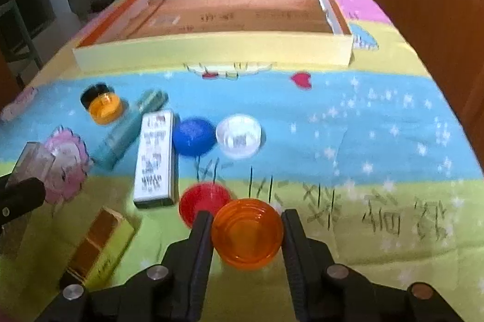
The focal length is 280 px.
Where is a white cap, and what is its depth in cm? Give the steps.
Position in the image: (239, 136)
Endpoints: (217, 141), (263, 132)
Size in pixels = sqrt((263 - 217)^2 + (141 - 132)^2) = 47 px
Physical size ≈ 3.2 cm
Depth = focal length * physical size / size in pixels = 280 * 3.2 / 47 = 19.1 cm
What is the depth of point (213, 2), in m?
0.390
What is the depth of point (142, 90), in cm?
25.1
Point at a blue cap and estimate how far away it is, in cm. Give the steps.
Position in the image: (194, 136)
Endpoints: (172, 137), (216, 137)
Size in pixels = 216 - 172 = 44 px
Physical size ≈ 3.0 cm
Depth = focal length * physical size / size in pixels = 280 * 3.0 / 44 = 19.1 cm
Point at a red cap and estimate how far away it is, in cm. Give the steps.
Position in the image: (201, 199)
Endpoints: (179, 213), (225, 188)
Size in pixels = sqrt((225 - 179)^2 + (213 - 188)^2) = 52 px
Physical size ≈ 3.1 cm
Depth = focal length * physical size / size in pixels = 280 * 3.1 / 52 = 16.7 cm
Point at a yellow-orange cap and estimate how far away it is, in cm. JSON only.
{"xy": [105, 107], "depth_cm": 22.3}
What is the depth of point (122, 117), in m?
0.212
